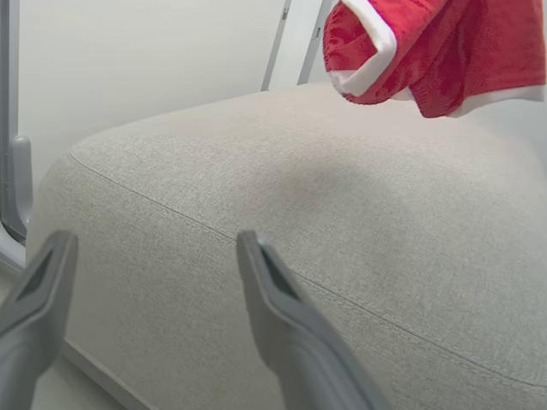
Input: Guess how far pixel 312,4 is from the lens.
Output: 144 centimetres or so.
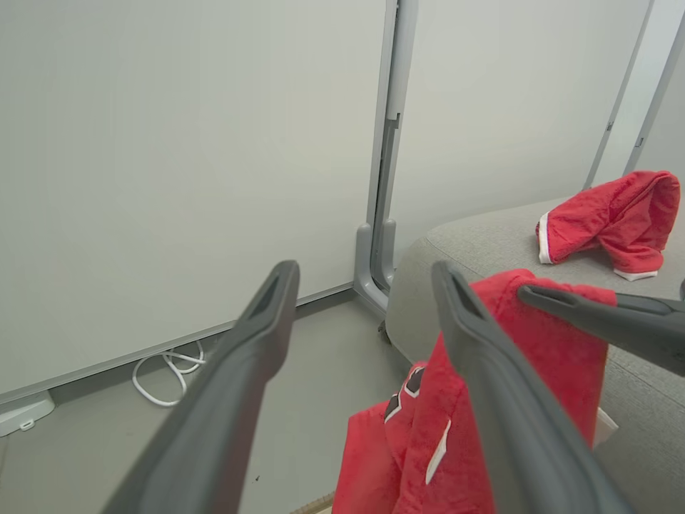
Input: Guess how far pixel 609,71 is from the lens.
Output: 109 centimetres or so.
